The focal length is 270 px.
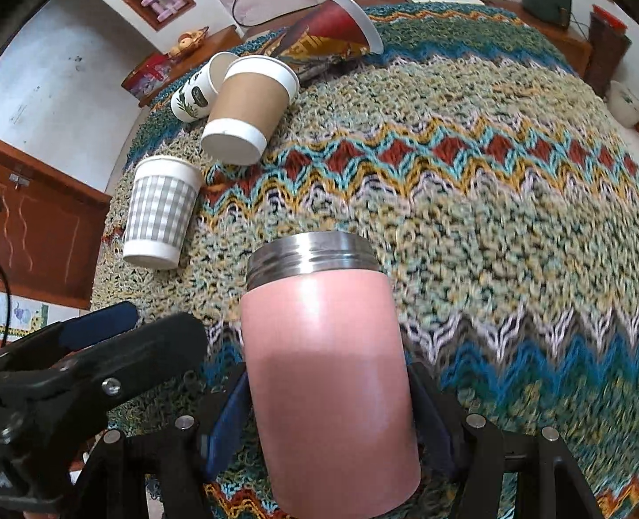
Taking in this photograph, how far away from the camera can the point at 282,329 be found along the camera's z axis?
0.083m

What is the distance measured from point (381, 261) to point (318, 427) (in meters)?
0.111

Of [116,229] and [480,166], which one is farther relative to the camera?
[116,229]

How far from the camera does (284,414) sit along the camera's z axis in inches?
3.04

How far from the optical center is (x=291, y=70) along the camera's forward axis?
0.632 feet

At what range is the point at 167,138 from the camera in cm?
31.8

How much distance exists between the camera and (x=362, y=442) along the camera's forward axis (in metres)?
0.070

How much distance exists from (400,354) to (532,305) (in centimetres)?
10.4

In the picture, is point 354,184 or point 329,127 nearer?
point 354,184

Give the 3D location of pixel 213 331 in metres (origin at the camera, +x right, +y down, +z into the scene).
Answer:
(-0.083, 0.054, 0.195)

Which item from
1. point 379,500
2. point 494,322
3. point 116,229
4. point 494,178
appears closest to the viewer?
point 379,500

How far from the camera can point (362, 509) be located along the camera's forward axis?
6.2 cm

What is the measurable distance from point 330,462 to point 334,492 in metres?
0.013

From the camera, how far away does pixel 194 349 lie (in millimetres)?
77

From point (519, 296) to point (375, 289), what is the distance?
107 mm

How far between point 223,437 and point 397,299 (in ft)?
0.392

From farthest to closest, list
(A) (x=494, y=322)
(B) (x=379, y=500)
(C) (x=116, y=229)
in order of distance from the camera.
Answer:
1. (C) (x=116, y=229)
2. (A) (x=494, y=322)
3. (B) (x=379, y=500)

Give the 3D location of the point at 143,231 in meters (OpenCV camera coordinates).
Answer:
(-0.137, -0.026, 0.181)

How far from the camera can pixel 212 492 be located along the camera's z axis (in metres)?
0.156

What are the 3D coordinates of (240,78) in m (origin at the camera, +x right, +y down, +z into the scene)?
(-0.065, -0.150, 0.180)

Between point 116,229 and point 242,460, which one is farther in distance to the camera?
point 116,229

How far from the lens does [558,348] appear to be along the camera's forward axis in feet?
0.361

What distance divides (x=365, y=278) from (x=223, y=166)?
0.657 ft
